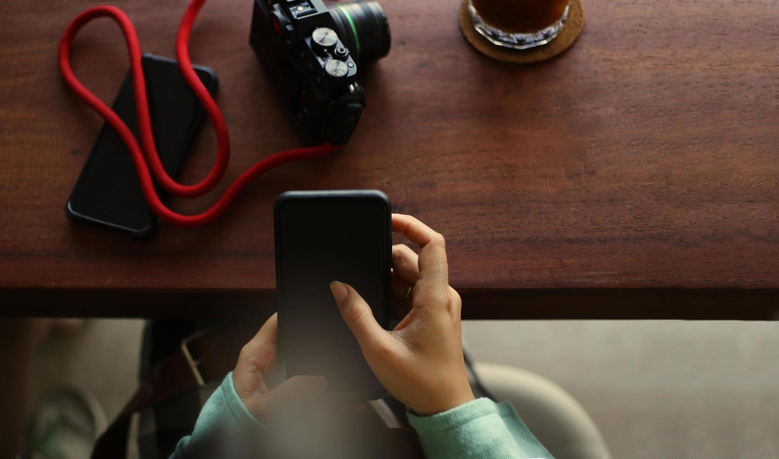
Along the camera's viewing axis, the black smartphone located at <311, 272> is 50 centimetres out.
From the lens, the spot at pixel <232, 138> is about 57 centimetres away.
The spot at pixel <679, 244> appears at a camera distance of 54 centimetres.
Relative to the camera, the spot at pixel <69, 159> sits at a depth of 57 centimetres.
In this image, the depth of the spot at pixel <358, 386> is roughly 51 centimetres.
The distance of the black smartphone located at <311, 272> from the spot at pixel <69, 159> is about 22 centimetres.
